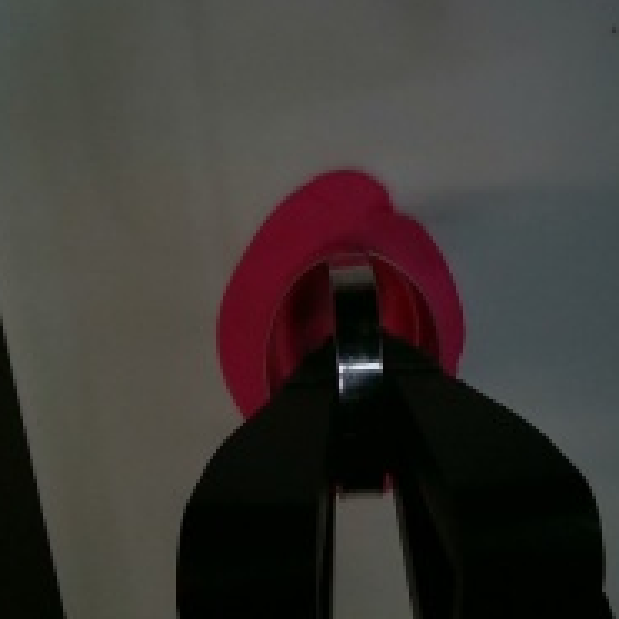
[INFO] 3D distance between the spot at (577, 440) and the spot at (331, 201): 12.3 cm
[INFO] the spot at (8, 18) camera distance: 19.8 cm
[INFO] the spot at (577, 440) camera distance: 20.7 cm
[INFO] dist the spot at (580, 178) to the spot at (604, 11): 4.6 cm
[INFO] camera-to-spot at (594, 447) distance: 20.7 cm
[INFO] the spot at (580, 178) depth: 19.4 cm
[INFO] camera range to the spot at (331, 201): 19.9 cm
